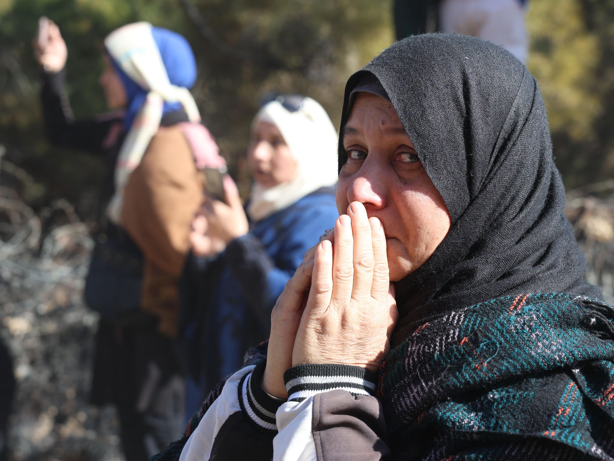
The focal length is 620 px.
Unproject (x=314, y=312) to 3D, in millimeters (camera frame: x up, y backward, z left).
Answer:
(-152, -1150, -14)

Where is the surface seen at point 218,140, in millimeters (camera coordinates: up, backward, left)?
(792, -5400, 777)

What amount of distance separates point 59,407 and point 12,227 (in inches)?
55.4

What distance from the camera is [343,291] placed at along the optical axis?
115cm

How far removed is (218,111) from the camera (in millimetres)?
5486

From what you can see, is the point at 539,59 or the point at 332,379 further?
the point at 539,59

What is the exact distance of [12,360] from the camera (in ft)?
12.3

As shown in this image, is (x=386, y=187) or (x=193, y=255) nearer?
(x=386, y=187)

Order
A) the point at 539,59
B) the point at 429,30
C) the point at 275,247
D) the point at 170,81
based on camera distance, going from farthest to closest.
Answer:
the point at 539,59 → the point at 429,30 → the point at 170,81 → the point at 275,247

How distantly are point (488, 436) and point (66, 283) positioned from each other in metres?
4.09

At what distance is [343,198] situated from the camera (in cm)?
131

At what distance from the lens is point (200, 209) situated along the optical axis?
3214 mm

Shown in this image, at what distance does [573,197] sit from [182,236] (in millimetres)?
3680

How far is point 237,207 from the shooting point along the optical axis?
124 inches

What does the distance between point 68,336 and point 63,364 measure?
0.20 meters

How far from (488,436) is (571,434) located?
0.41 ft

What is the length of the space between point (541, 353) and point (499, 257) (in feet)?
0.74

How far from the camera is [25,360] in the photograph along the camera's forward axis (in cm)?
436

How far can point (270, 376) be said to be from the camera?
1195 millimetres

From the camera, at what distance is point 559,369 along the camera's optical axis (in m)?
1.06

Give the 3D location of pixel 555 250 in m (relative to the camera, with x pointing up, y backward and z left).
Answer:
(-0.04, -1.26, -0.50)

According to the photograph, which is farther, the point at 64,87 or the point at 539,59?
the point at 539,59

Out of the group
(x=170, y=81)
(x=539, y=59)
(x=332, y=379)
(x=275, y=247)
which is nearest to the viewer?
(x=332, y=379)
